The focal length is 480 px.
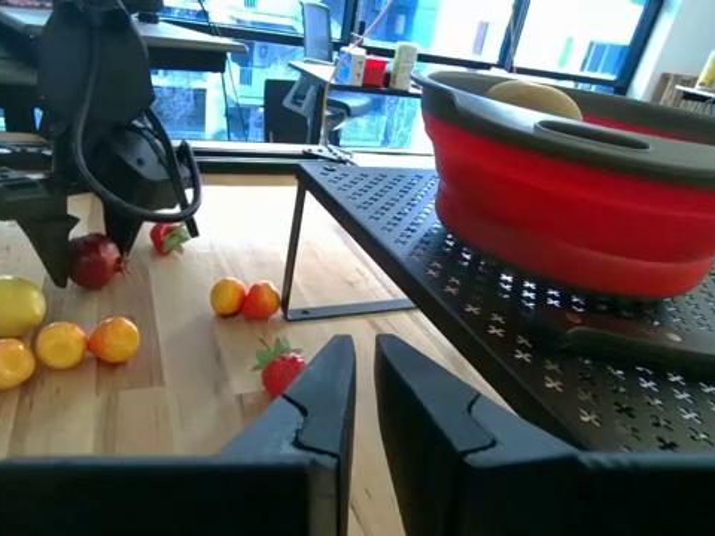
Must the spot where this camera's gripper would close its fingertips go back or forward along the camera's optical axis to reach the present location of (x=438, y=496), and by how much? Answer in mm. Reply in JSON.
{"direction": "back", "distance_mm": 43}

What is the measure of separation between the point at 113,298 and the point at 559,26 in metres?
4.152

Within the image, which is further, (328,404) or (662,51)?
(662,51)

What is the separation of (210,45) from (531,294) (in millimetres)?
1046

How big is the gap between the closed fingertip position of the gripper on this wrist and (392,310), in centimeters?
35.2

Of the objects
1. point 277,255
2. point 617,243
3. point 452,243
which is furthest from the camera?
point 277,255

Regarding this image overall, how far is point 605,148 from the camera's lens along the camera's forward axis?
162mm

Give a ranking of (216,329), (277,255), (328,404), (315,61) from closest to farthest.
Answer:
(328,404)
(216,329)
(277,255)
(315,61)

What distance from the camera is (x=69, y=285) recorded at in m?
0.401

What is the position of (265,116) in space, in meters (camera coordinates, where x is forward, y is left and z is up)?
(3.333, 0.644, 1.056)

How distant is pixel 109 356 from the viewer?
318 mm

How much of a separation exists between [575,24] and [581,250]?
13.927 feet

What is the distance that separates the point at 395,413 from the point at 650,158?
0.416ft

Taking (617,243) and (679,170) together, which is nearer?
(679,170)

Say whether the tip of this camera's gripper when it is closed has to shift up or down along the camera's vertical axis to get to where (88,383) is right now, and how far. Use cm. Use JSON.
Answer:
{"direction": "down", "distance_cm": 5.8}

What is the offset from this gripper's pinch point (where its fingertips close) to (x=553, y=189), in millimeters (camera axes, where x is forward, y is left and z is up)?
(80, -71, 49)

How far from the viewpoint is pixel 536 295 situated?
0.226 m

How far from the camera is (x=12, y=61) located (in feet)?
2.881

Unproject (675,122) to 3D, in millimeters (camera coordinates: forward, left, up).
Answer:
(321, -203, 93)

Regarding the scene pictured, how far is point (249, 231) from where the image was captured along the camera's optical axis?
56.3 centimetres

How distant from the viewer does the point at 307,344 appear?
389mm

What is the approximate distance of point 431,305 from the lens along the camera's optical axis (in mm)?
213

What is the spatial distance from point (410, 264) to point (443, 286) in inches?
0.89

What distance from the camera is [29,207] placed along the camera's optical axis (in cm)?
30.9

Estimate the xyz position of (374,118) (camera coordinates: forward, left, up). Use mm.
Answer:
(3448, -116, 1065)

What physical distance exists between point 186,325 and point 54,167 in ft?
0.513

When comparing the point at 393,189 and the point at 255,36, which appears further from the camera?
the point at 255,36
